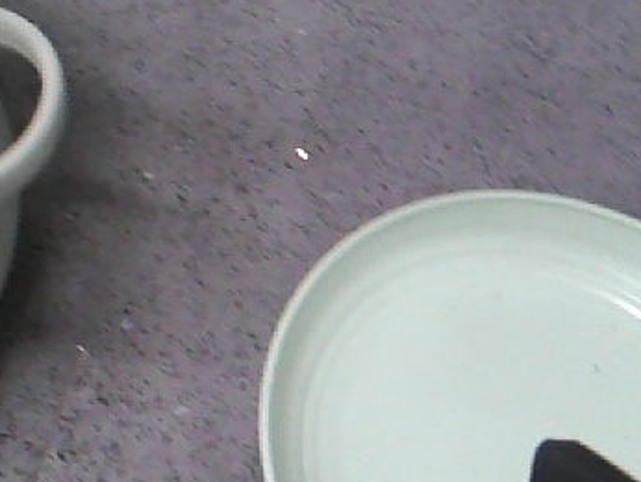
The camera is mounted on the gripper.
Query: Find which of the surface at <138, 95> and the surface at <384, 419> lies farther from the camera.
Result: the surface at <138, 95>
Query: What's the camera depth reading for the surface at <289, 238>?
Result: approximately 36.8 centimeters
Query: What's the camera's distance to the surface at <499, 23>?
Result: approximately 45.2 centimeters
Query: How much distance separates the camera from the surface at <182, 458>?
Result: approximately 31.1 centimeters
